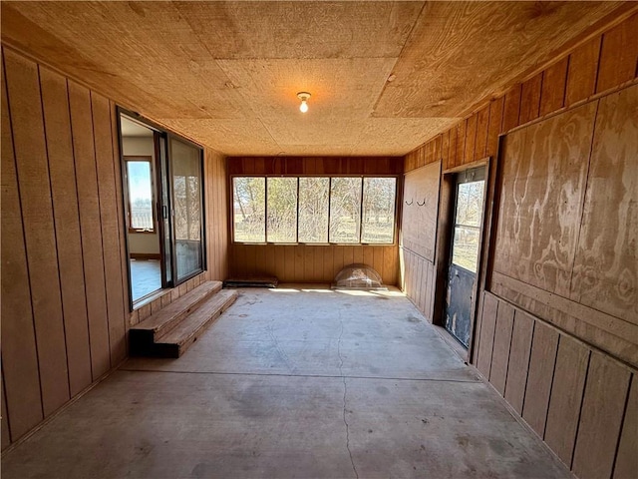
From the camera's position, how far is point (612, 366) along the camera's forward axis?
1255 mm

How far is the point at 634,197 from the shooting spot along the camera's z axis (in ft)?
3.92

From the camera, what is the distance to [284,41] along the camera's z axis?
1.45 m

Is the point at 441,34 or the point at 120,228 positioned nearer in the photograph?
the point at 441,34

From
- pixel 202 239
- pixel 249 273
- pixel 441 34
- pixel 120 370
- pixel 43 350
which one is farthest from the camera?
pixel 249 273

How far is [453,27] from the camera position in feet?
4.34

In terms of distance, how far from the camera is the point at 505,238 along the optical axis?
2.04 m

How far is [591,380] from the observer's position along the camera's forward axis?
1.35m

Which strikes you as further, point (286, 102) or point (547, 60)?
point (286, 102)

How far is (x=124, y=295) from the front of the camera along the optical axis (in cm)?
243

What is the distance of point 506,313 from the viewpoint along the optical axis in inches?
78.2

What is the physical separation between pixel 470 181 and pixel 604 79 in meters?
1.52

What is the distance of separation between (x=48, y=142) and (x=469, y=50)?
2707 mm

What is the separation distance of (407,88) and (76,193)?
260cm

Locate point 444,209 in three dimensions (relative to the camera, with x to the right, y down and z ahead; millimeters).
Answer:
(1556, -378, 3256)

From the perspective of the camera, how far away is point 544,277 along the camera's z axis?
168 cm

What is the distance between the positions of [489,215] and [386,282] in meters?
3.17

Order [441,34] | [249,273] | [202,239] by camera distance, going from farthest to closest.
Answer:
1. [249,273]
2. [202,239]
3. [441,34]

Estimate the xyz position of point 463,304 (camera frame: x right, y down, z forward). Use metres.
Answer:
(1.57, 0.71, 2.85)

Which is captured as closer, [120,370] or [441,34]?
[441,34]

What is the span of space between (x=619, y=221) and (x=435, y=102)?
1.57 m

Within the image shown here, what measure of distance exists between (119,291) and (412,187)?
413 cm

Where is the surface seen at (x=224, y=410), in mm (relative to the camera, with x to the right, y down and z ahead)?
(-670, 1215, 1861)
